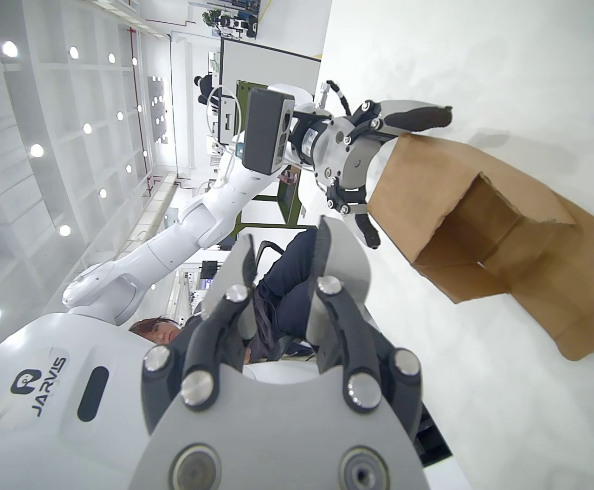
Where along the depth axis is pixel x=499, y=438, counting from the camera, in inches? 6.4 in
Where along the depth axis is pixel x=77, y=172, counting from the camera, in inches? 174.9 in
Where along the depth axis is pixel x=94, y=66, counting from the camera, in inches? 180.8 in
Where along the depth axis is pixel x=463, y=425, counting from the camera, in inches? 7.8 in
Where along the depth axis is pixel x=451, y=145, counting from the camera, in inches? 7.1 in
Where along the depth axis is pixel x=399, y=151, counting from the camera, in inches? 7.4 in
